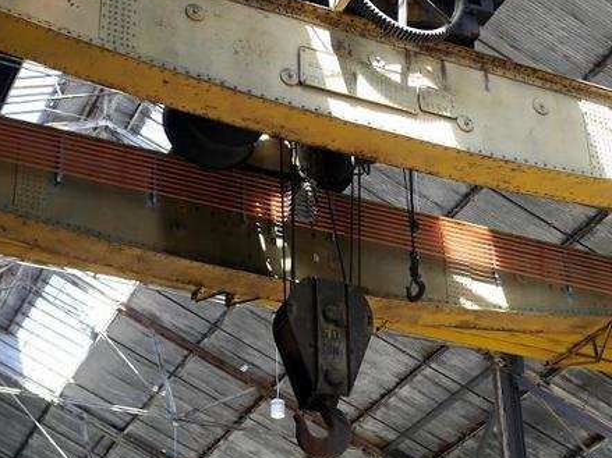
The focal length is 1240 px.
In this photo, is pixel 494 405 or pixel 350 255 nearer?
pixel 350 255

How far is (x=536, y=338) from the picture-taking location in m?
11.3

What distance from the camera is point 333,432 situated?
8187 millimetres

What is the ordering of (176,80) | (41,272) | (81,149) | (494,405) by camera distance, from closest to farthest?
(176,80) → (81,149) → (494,405) → (41,272)

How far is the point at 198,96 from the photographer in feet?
26.1

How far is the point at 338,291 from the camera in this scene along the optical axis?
8.80 metres

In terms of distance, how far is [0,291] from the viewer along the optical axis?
2538 cm

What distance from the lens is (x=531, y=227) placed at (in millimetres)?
16633

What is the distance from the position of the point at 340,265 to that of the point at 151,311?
13105 mm

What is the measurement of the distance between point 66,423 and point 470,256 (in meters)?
18.9

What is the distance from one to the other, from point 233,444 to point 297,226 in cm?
1544

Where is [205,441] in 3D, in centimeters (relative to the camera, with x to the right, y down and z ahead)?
(-203, 432, 2503)

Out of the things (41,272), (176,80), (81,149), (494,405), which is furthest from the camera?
(41,272)

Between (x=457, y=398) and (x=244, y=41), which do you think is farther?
(x=457, y=398)

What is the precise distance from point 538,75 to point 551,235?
25.1ft

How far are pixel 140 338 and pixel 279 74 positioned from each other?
1574 centimetres

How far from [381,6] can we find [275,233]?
6.35 ft

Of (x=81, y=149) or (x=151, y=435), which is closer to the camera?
(x=81, y=149)

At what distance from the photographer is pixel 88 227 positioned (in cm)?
902

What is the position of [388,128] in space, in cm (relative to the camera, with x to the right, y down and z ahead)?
(56, -68, 839)

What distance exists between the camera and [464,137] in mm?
8709

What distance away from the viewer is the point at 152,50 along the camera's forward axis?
25.6ft

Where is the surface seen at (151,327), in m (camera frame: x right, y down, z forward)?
(-2.84, 1.82, 22.67)
